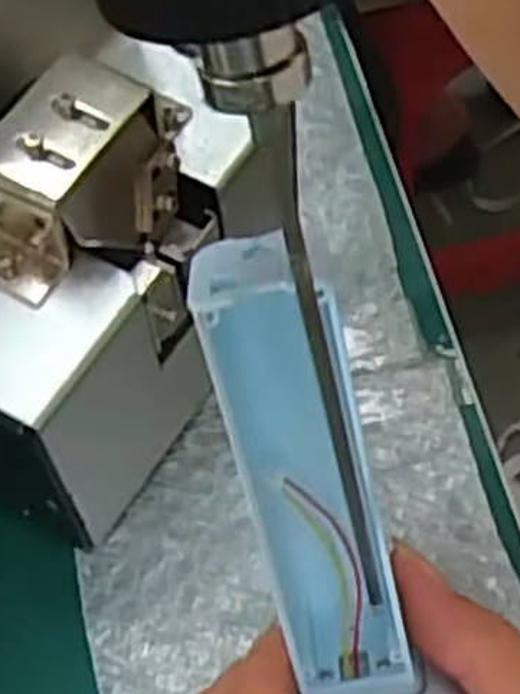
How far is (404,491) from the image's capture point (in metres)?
0.320

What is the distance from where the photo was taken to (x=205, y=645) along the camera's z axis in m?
0.294

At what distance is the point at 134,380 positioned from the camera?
30.3 centimetres

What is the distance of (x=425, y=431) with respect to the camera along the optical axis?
332 mm

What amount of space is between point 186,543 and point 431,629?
100 millimetres

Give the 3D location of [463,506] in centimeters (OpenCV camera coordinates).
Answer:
(6.2, 4.8, 31.8)

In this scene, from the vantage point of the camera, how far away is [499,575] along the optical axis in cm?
29.9

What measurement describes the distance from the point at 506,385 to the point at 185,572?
978 millimetres

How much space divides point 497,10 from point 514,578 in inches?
6.72

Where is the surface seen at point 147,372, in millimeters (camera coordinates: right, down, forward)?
(-31, 8, 303)

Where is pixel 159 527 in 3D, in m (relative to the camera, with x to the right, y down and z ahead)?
(-0.030, 0.054, 0.315)

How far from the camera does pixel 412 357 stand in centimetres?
35.2

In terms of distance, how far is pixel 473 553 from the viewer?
306 mm

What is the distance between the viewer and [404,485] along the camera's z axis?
32.1 cm

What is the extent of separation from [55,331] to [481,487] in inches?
5.35

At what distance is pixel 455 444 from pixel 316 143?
130mm

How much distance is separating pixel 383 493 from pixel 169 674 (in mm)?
84

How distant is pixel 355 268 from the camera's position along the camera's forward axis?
1.198 feet
